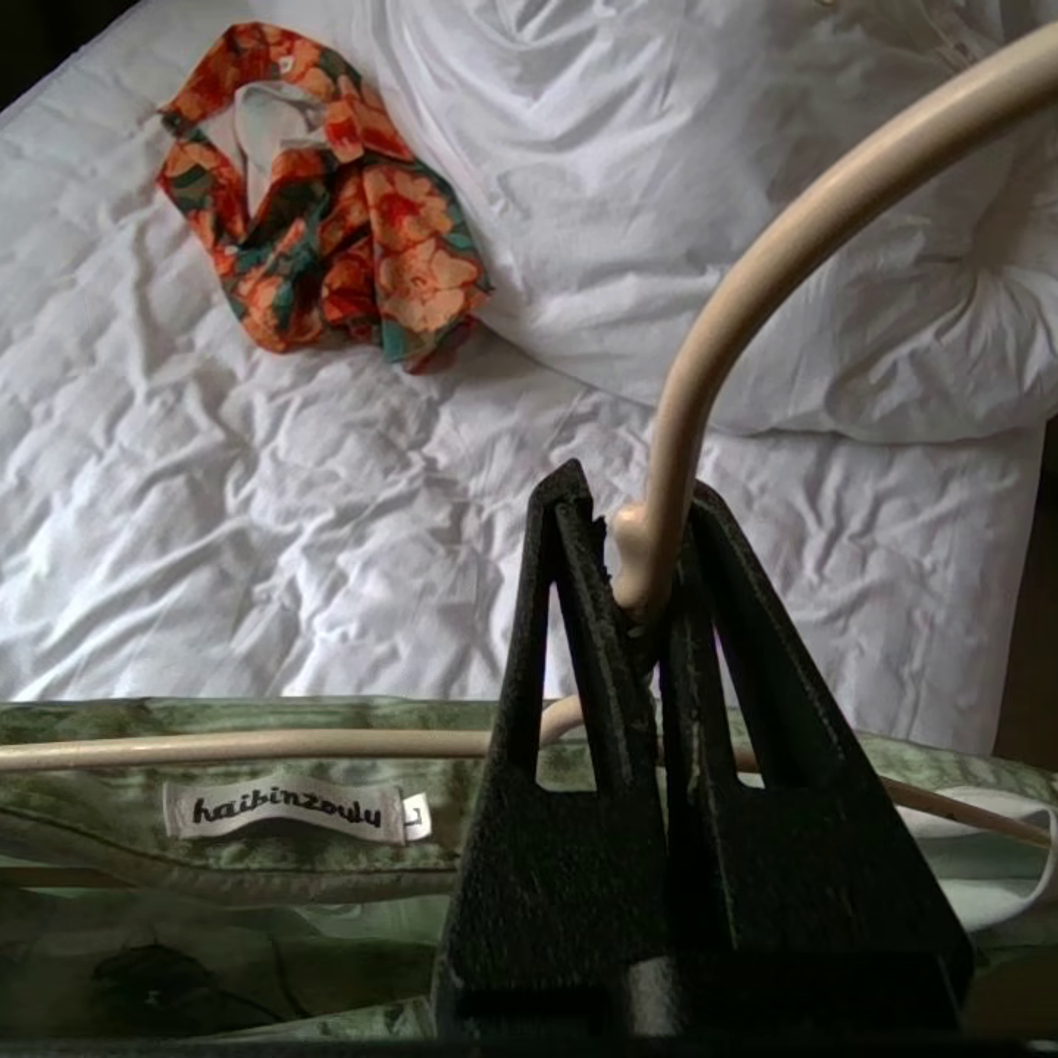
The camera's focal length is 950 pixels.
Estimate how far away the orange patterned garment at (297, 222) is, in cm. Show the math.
Physical size: about 22.5 cm
Edges: (221, 282), (402, 141)
Size in pixels = sqrt((402 - 221)^2 + (282 - 141)^2) = 229 px
Distance from the camera = focal length * physical size / size in pixels = 950 * 22.5 / 229 = 93.3 cm
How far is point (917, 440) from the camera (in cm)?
98.0
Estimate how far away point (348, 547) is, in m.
0.82
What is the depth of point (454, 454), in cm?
89.7
